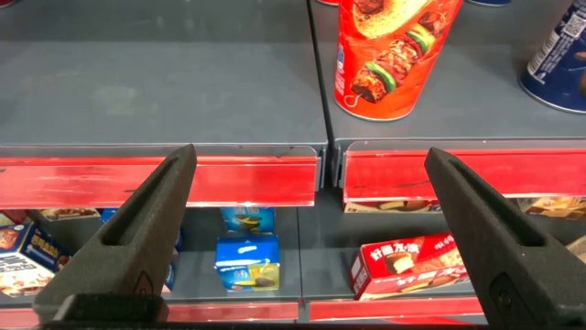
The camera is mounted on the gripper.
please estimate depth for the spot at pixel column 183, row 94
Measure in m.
0.241 meters

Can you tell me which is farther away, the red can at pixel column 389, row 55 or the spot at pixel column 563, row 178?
the spot at pixel column 563, row 178

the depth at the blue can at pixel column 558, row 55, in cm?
21.8 centimeters

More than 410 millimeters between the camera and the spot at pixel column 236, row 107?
no

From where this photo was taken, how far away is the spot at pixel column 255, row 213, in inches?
20.6 inches

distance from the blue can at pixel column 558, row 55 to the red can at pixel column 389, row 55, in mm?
139 millimeters

